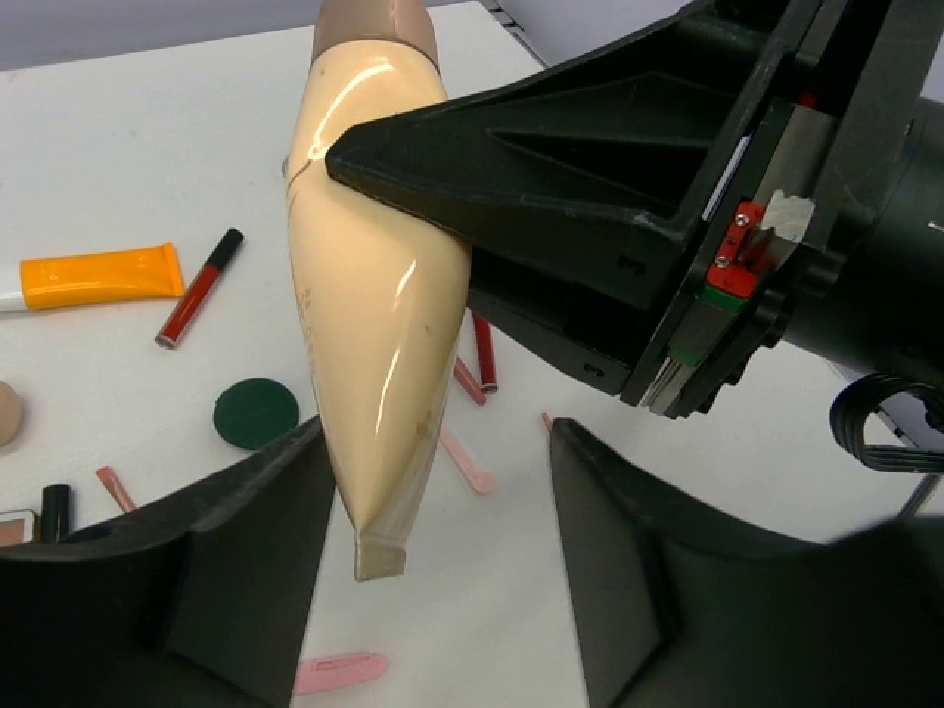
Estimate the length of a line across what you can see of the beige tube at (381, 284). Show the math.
Physical span ≈ 3.6 cm
Opposite edges: (295, 297), (470, 272)
Span in pixels = √((470 − 295)² + (297 − 272)²) = 177 px
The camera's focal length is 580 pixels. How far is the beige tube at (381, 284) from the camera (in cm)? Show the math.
Distance = focal length × physical span / span in pixels = 580 × 3.6 / 177 = 11.8 cm
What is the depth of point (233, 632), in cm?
8.2
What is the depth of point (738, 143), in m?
0.100
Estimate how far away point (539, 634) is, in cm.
35.4
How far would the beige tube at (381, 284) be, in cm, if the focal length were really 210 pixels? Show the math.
Distance = focal length × physical span / span in pixels = 210 × 3.6 / 177 = 4.3 cm
